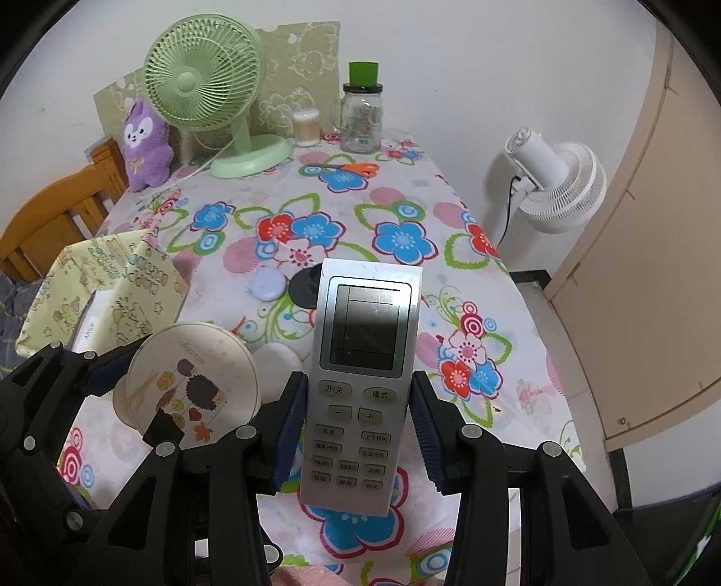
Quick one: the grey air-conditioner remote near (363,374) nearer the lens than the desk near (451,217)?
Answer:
Yes.
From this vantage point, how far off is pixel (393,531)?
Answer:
16.2 centimeters.
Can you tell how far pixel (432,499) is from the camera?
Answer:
17.6 centimeters.
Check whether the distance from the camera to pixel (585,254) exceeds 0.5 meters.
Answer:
Yes.
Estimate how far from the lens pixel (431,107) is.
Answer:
52.4 centimeters.
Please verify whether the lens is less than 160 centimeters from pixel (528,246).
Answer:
Yes.
